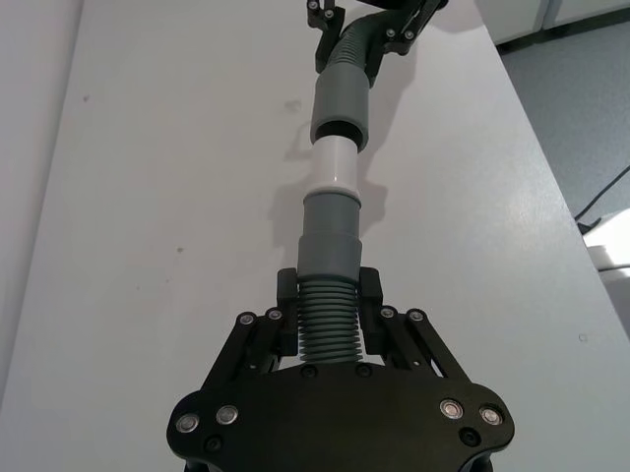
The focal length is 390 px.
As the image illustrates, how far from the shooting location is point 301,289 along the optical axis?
15.0 cm

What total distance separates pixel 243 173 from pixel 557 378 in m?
0.266

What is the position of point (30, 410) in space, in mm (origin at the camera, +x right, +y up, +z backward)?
(-199, -121, -269)

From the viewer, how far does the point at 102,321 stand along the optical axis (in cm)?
29.7

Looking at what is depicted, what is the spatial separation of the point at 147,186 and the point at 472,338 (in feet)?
0.976

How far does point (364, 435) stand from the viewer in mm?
92

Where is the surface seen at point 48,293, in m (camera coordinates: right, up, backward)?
(-0.217, -0.046, -0.313)

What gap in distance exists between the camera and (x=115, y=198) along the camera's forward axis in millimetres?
354

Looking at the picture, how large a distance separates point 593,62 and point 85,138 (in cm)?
140.3

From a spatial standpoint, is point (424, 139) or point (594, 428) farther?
point (424, 139)

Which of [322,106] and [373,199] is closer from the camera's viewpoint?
[322,106]

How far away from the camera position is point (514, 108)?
0.305m

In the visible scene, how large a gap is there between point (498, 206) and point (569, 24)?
1384 millimetres

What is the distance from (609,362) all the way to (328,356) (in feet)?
0.615

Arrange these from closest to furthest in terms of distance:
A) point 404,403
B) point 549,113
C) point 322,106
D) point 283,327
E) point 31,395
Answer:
point 404,403, point 283,327, point 322,106, point 31,395, point 549,113

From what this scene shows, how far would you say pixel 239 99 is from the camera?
0.366 m

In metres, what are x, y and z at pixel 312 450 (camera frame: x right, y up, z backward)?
(0.000, -0.049, -0.088)

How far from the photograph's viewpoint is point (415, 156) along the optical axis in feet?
0.995

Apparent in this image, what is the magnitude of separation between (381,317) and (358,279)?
0.018 meters

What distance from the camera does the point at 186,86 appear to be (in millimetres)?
389

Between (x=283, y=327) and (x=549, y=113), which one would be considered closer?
(x=283, y=327)

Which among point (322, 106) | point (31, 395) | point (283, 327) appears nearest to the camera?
point (283, 327)

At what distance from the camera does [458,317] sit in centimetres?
25.0
